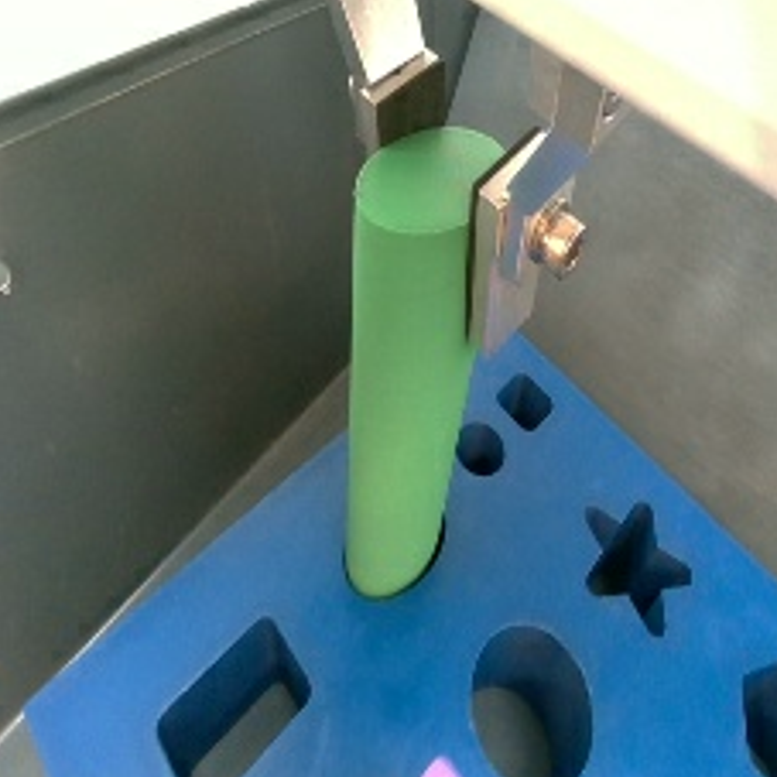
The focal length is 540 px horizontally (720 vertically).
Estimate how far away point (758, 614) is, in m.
0.210
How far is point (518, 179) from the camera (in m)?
0.105
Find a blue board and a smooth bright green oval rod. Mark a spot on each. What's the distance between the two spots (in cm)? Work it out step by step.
Blue board: at (559, 535), depth ≈ 21.9 cm
Smooth bright green oval rod: at (412, 350), depth ≈ 13.1 cm
Difference across the image ≈ 7.9 cm
Depth difference = 21.9 - 13.1 = 8.8 cm
Total distance = √(difference across the image² + depth difference²) = √(7.9² + 8.8²) = 11.8 cm
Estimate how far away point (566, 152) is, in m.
0.103
